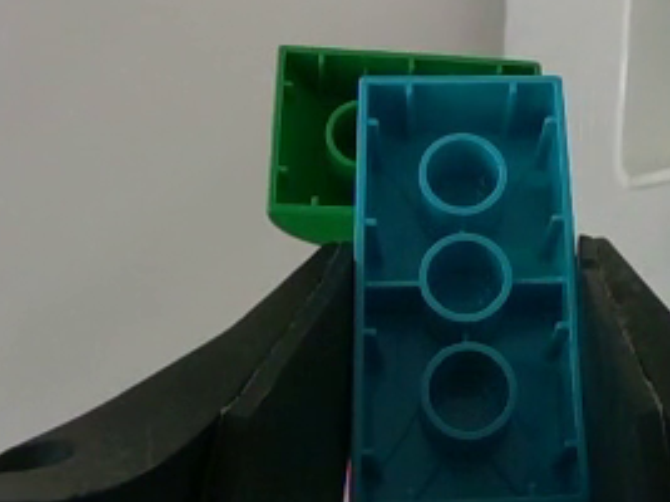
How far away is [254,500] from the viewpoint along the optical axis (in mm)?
87

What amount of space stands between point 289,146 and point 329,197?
1.1 cm

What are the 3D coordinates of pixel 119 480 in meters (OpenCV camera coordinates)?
(-0.013, 0.014, 0.066)

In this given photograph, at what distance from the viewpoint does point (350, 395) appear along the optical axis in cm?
13.0

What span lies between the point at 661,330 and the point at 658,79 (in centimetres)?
27.3

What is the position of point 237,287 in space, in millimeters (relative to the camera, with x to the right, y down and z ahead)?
(-78, 28, 865)

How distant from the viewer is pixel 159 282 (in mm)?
856

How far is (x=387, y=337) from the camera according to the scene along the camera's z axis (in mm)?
139

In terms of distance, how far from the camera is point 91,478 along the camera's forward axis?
7.0 cm

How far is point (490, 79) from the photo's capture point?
150 millimetres

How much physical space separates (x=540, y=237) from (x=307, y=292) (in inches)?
1.61

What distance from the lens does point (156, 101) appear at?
2.876 feet

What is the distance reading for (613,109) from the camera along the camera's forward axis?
593 millimetres

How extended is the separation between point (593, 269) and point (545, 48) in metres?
0.648

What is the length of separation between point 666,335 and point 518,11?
772 mm

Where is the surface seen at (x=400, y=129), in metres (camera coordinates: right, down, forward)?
(0.010, -0.019, 0.154)

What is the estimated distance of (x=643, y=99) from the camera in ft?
1.147
